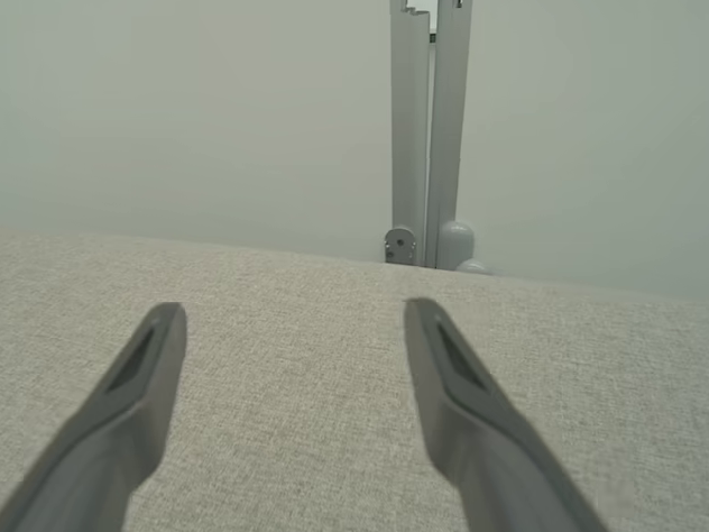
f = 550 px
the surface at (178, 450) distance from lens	22 cm.
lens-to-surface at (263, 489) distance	20 cm.
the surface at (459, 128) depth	60 cm.
